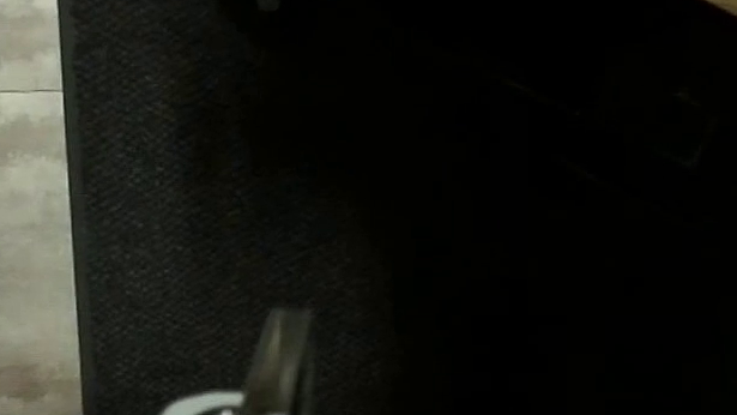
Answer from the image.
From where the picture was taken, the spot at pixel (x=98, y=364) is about 108.9 cm away.
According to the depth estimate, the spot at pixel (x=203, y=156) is 108.9 cm from the camera.
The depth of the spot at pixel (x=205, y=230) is 109.3 cm.
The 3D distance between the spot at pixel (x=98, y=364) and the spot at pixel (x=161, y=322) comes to 9.3 cm.
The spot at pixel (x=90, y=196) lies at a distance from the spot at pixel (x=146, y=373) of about 23.0 cm.
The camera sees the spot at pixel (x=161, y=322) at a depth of 109.2 cm.
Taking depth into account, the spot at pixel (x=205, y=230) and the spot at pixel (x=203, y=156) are 9.2 cm apart.
